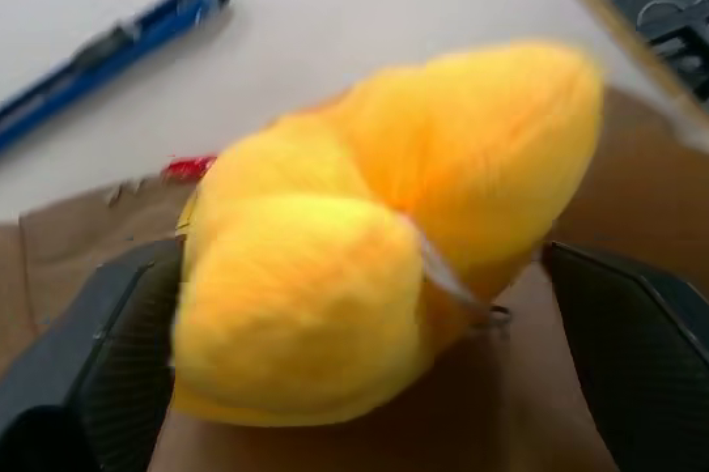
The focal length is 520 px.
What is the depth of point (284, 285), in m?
0.062
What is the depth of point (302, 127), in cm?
9.2
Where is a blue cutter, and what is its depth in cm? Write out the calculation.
Location: (114, 50)
Edges: (65, 63), (84, 94)
Apparent size = √((84 - 65)² + (94 - 63)²) = 36 px
Actual size ≈ 1.2 cm
Distance from the camera = focal length · actual size / apparent size = 520 · 1.2 / 36 = 17.3 cm
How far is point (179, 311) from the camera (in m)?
0.067
